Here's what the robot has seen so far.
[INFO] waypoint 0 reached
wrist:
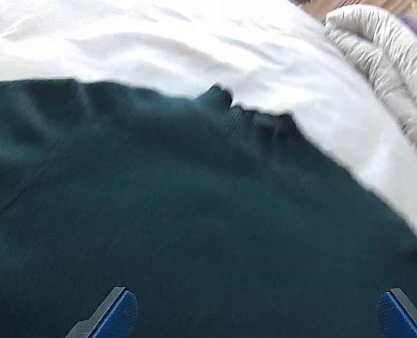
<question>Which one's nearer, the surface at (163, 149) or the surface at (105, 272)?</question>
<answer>the surface at (105, 272)</answer>
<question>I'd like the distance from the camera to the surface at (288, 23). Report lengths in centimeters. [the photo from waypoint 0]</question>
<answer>approximately 88.0 cm</answer>
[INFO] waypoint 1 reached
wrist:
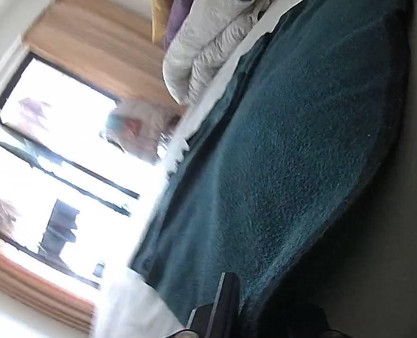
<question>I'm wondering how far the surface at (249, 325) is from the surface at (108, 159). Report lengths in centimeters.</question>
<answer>approximately 301.6 cm</answer>
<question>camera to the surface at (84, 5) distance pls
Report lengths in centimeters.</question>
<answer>approximately 282.3 cm</answer>
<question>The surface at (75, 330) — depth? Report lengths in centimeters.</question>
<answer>approximately 206.3 cm</answer>
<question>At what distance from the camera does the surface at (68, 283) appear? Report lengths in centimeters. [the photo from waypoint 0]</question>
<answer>approximately 14.3 cm</answer>
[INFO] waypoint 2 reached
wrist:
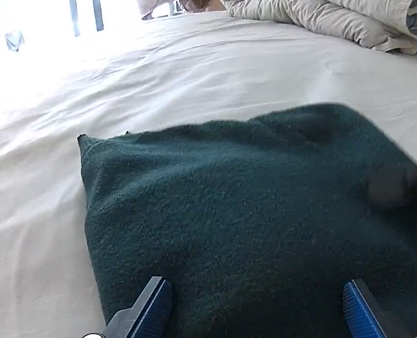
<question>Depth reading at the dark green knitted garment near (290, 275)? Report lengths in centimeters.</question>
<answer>approximately 11.3 cm</answer>
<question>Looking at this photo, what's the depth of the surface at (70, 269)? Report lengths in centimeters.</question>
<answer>approximately 16.2 cm</answer>
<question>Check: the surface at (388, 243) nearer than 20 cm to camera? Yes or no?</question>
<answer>yes</answer>
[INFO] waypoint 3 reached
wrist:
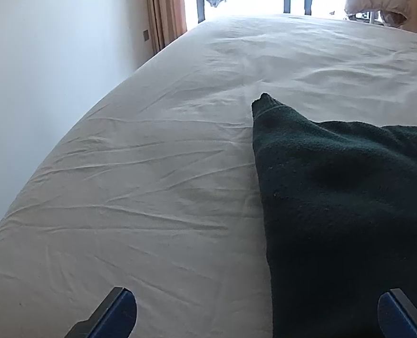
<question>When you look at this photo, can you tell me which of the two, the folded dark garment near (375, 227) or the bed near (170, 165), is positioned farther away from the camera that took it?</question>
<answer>the bed</answer>
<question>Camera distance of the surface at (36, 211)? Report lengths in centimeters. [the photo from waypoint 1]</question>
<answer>approximately 268.2 cm</answer>
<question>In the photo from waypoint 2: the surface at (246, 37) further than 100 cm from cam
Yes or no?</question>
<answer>no</answer>
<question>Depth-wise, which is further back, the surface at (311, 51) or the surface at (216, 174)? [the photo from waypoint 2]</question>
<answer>the surface at (311, 51)</answer>
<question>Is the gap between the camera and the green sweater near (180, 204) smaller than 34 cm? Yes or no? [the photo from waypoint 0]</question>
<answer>yes</answer>
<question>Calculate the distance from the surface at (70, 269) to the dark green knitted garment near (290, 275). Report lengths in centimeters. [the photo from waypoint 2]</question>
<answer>approximately 13.3 cm</answer>
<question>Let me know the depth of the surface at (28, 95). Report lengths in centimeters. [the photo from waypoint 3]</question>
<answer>approximately 105.7 cm</answer>
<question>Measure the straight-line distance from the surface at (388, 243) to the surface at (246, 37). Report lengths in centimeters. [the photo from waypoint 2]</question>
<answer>approximately 64.1 cm</answer>
